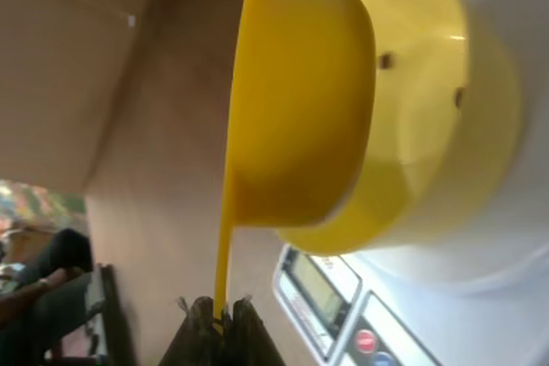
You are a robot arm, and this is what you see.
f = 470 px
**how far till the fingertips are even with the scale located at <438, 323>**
7.3 cm

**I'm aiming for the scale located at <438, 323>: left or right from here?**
Right

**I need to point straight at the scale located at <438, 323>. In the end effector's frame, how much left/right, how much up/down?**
Right by 8.6 cm; down by 7.3 cm

